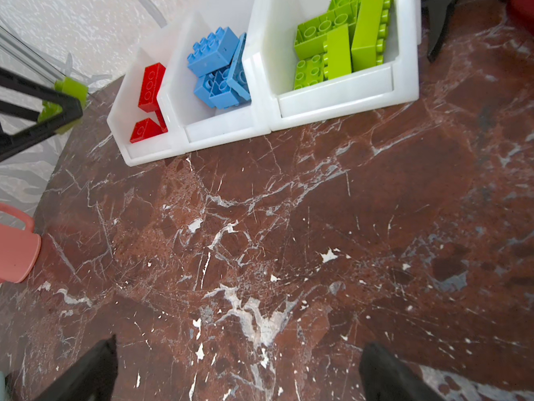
How far ahead along the tool axis is the lime green lego at (309,72) from the TCP (inches)? Tell me briefly. -> Approx. 9.6 in.
does the gripper's pointing line pass within 1.9 in of the lime green lego at (309,72)
Yes or no? -> no
